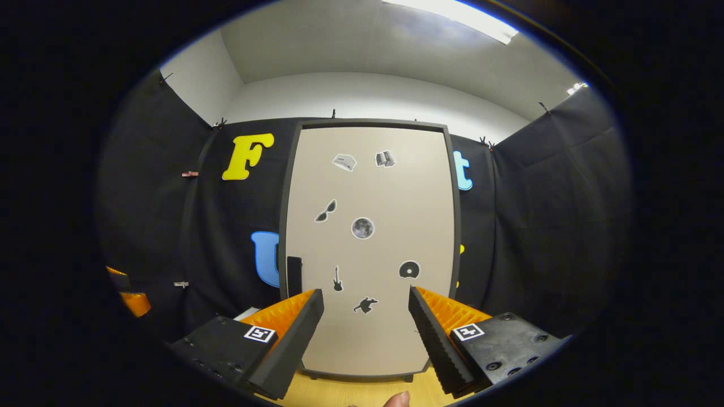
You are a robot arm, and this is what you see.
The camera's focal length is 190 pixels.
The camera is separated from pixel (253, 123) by 30.0 inches.
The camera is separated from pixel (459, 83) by 52.0 inches.
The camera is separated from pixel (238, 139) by 28.5 inches.
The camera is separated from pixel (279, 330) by 2.9 inches.
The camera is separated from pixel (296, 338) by 2.9 inches.
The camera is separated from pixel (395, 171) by 14.8 inches.
